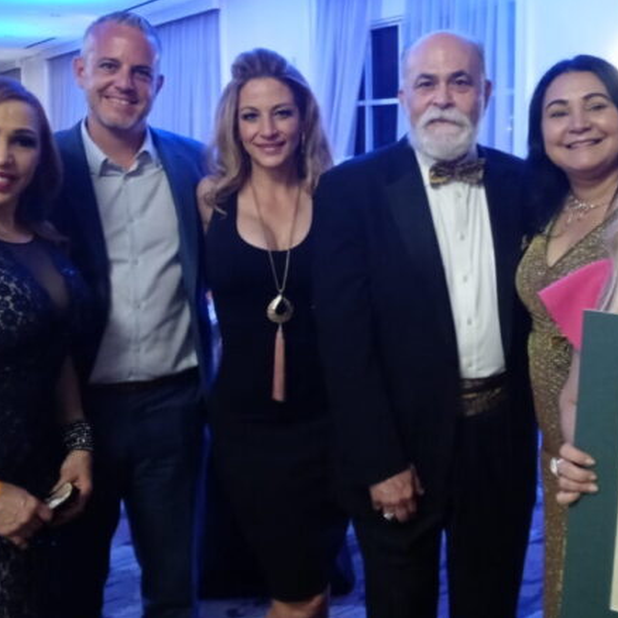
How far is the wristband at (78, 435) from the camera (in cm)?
153.0
